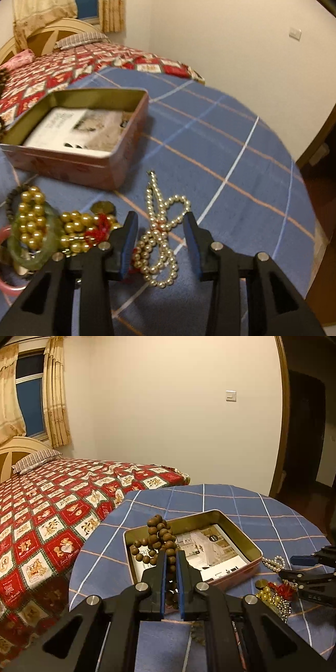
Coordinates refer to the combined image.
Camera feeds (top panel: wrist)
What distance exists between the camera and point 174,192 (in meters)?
0.165

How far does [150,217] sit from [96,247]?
0.251ft

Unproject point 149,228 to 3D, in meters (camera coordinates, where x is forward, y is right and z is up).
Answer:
(0.136, -0.016, -0.055)

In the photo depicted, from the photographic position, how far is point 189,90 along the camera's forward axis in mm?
332

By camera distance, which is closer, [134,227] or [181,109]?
[134,227]

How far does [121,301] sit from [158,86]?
14.69 inches

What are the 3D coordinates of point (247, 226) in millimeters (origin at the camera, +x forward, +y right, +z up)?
(144, 85, -60)

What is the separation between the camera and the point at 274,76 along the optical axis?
2.726 ft

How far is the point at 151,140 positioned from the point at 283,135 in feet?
4.015

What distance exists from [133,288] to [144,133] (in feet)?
0.634

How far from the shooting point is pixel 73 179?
0.148m

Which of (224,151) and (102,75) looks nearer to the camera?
(224,151)

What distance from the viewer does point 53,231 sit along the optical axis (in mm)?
95

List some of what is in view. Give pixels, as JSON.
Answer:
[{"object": "pearl necklace", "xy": [160, 233]}]

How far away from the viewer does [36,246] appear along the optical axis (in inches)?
3.44

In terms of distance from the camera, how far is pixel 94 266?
5.7 cm

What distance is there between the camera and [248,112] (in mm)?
297

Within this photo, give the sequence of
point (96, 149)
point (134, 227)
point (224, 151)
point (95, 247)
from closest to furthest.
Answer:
point (95, 247)
point (134, 227)
point (96, 149)
point (224, 151)
